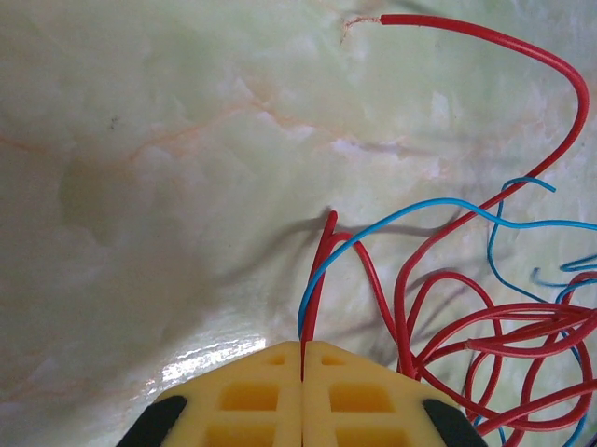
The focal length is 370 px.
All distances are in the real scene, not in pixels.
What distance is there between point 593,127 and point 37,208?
348 mm

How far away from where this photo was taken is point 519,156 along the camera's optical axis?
209 mm

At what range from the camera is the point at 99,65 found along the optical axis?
8.4 cm

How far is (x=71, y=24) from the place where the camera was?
0.081 m

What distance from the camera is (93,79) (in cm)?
8.4

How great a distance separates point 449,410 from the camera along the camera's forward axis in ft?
0.199

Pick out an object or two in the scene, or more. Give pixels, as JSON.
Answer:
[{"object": "red wire", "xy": [314, 303]}, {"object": "blue wire", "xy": [438, 200]}]

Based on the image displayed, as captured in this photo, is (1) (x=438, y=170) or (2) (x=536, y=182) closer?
(1) (x=438, y=170)

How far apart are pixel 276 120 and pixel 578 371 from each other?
0.343m

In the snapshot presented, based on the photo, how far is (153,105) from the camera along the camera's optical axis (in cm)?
9.2

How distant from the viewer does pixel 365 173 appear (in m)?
0.138

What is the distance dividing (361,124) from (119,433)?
0.399ft

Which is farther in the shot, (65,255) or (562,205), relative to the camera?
(562,205)

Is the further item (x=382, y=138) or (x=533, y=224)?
(x=533, y=224)

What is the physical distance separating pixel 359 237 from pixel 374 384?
2.81 inches

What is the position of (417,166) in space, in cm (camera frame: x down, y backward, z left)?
(-2.4, -15.6, -5.1)

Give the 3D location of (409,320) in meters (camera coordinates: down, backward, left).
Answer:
(0.043, -0.160, -0.048)

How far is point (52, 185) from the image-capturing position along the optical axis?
0.267ft
